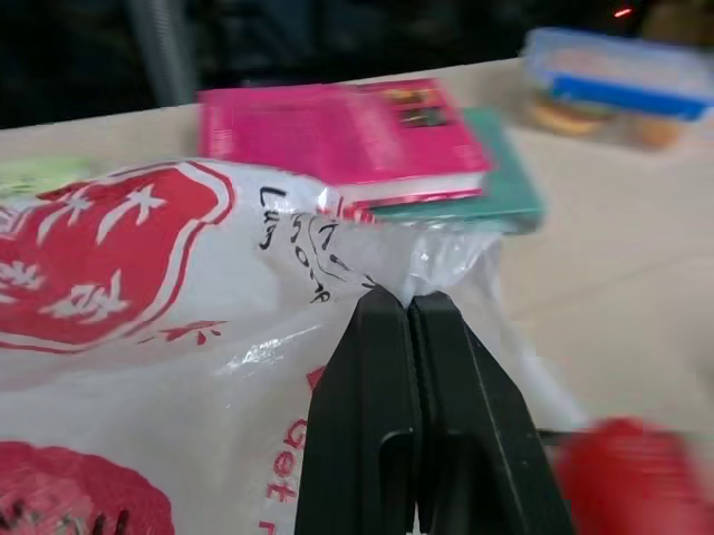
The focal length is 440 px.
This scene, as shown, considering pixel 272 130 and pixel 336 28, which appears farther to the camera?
pixel 336 28

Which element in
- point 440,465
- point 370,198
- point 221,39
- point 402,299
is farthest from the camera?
point 221,39

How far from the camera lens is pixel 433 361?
2.69 inches

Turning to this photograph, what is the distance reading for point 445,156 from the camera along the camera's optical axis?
35.9 cm

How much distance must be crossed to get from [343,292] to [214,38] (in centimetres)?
92.4

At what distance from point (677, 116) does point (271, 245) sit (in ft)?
1.531

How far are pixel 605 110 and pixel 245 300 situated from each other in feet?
1.527

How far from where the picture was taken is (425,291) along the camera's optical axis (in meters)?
0.092

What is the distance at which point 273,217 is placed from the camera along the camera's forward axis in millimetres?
137

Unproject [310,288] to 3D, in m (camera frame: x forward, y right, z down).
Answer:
(0.119, -0.012, 0.005)

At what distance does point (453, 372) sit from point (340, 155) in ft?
1.015

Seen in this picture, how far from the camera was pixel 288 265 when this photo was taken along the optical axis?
0.126 meters

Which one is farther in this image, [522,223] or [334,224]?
[522,223]

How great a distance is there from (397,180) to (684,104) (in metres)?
0.305

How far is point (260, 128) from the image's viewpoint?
37.5 cm

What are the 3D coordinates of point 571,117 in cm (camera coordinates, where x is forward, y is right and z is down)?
(46.8, 22.9, -16.3)

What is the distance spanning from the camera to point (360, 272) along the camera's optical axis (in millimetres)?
111

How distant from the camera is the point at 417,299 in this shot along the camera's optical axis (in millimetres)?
87

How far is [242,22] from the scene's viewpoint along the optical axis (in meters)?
0.860

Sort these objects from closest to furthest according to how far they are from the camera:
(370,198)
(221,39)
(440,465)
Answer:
1. (440,465)
2. (370,198)
3. (221,39)

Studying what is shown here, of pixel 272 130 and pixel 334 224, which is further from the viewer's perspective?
pixel 272 130

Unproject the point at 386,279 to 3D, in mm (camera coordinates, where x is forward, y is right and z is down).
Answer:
(96, 6, 2)

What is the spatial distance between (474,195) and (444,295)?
29.5 cm
